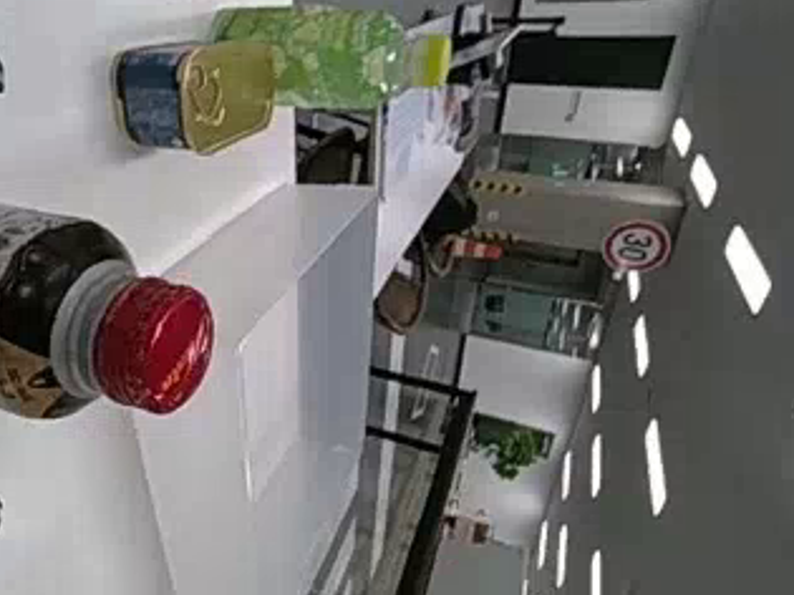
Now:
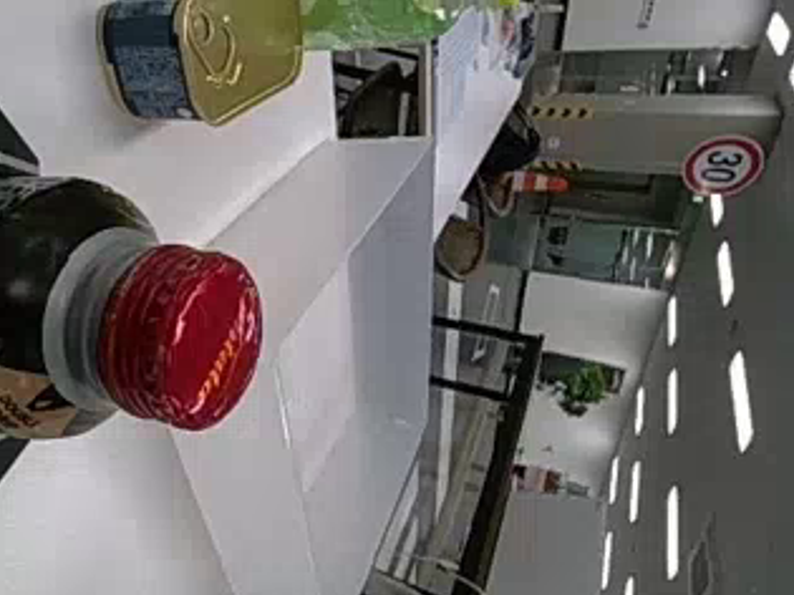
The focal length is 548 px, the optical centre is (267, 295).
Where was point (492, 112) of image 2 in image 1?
[435, 179]
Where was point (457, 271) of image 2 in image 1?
[398, 322]
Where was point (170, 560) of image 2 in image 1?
[122, 551]
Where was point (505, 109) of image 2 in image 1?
[447, 178]
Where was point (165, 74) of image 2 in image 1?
[165, 110]
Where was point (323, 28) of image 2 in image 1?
[291, 89]
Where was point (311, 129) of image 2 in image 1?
[275, 170]
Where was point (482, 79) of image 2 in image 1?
[427, 149]
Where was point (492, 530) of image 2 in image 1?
[423, 576]
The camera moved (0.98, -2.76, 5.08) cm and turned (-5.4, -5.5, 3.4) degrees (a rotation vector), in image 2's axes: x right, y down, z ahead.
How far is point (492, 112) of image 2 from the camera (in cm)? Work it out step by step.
In image 1: (435, 179)
Lens distortion: small
With the camera's turn undone = (435, 179) rotated by (5.4, 5.5, -3.4) degrees = (491, 106)
Shift in y = 106 - 112 = -6 px, too small to triangulate
Depth by eye ≈ 163.1 cm
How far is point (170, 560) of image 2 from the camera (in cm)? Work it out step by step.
In image 1: (122, 551)
Lens distortion: small
With the camera's turn undone = (122, 551) rotated by (5.4, 5.5, -3.4) degrees = (194, 493)
Shift in y = 493 - 560 = -67 px
Pixels from centre = 493 - 295 = 198 px
Depth = (focal length · move down - pixels from centre · move ahead) / shift = (548 · (-2.76) - 198 · 5.08) / (-67) = (-1512.48 - 1005.84) / (-67) = -2518.32 / (-67) = 37.6 cm
